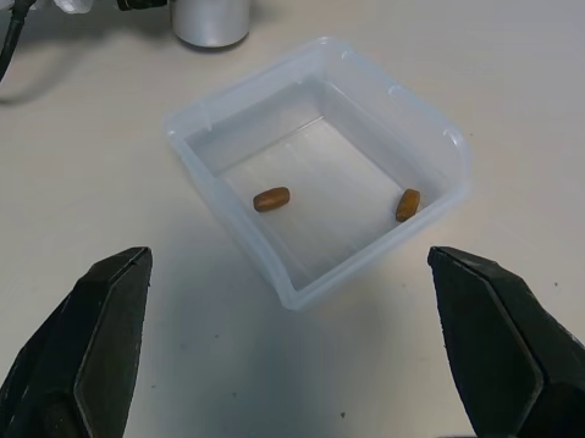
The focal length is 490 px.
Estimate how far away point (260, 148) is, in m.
0.264
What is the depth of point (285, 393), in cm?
18.9
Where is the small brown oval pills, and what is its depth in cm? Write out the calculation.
Pixel: (272, 200)
Edges: (255, 205), (289, 193)
Size in the image = sqrt((289 - 255)^2 + (205 - 193)^2) = 36 px
Physical size ≈ 1.8 cm
Depth = focal length * physical size / size in the image = 490 * 1.8 / 36 = 24.5 cm
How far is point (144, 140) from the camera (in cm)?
28.3
